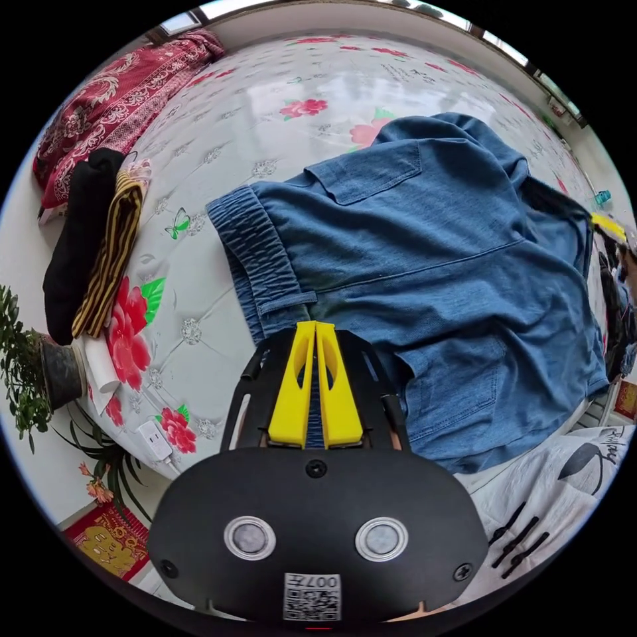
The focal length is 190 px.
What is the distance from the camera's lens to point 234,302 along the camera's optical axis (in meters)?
0.173

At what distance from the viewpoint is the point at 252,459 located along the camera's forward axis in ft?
0.153

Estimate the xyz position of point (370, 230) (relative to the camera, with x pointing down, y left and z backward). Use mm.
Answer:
(-85, -47, -155)

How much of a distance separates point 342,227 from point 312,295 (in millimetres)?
70

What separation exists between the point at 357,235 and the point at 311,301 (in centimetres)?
7.4

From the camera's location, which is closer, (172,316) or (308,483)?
(308,483)

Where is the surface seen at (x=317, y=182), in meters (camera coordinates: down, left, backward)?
(-0.151, 0.003, -0.165)

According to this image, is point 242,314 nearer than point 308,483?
No

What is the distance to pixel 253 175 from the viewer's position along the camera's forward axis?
6.65 inches

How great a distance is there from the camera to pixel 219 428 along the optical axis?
179mm

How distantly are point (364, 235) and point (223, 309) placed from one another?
155mm

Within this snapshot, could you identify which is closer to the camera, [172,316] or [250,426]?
[250,426]

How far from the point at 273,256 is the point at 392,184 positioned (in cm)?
14.4

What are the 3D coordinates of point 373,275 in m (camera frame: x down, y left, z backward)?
(-0.041, -0.047, -0.154)

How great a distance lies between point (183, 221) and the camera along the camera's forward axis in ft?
0.579

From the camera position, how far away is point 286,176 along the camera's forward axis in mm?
166

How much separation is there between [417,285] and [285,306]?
119 mm

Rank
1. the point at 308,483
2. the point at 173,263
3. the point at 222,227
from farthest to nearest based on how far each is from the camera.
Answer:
the point at 173,263 → the point at 222,227 → the point at 308,483

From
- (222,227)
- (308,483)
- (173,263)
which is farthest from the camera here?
(173,263)

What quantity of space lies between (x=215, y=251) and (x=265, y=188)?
84 millimetres

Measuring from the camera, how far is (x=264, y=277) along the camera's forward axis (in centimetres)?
16.3

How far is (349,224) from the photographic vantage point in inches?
6.20

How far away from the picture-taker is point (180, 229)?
0.581ft
